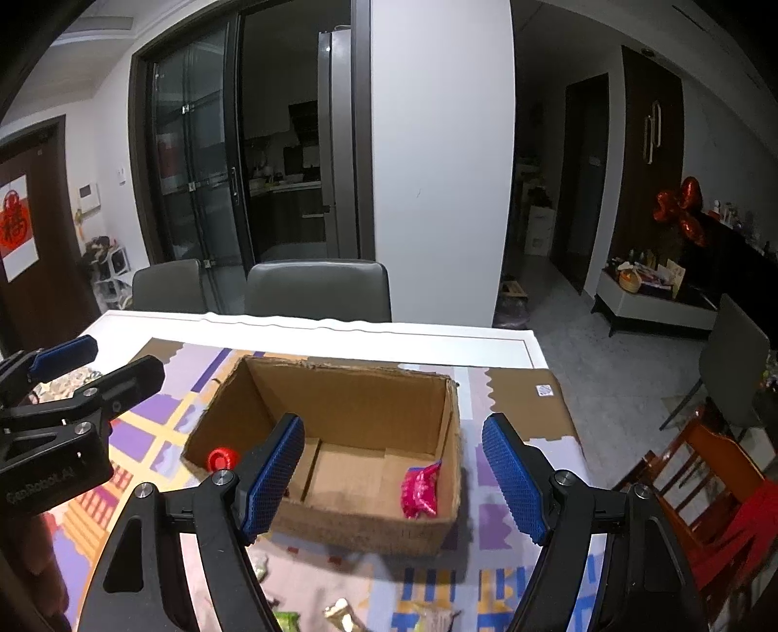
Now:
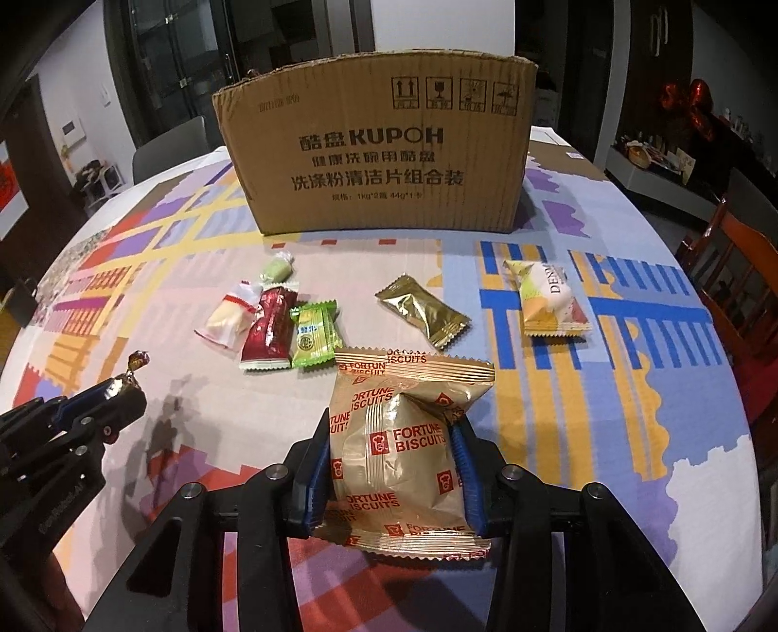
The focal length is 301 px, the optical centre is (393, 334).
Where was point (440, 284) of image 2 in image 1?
[366, 606]
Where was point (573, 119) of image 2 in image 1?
[569, 236]
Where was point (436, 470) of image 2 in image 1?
out of view
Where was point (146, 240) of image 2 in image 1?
[144, 446]
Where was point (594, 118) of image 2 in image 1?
[587, 238]
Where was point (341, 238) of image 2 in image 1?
[301, 548]
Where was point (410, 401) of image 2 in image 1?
out of view
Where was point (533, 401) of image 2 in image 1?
out of view
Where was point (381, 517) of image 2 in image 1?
out of view
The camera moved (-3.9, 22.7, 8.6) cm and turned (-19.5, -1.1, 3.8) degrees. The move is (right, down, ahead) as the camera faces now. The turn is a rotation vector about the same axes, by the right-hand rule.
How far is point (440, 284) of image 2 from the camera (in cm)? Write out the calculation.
In image 1: (366, 606)
Lens distortion: too large to triangulate
Depth by eye ≈ 20.6 cm
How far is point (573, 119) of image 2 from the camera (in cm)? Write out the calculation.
In image 1: (569, 236)
Lens distortion: too large to triangulate
Depth by eye ≈ 204.7 cm
